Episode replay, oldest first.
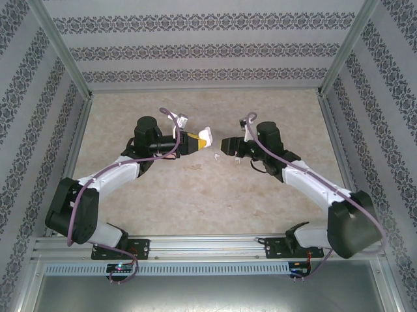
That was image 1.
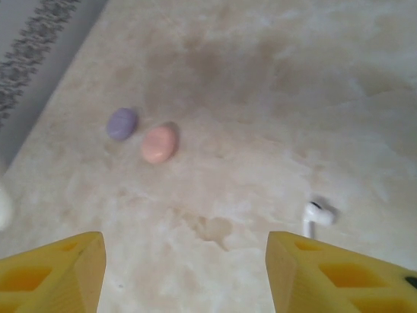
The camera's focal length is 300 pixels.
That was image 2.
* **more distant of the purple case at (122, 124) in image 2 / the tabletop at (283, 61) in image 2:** The purple case
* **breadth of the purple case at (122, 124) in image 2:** 2.1 inches
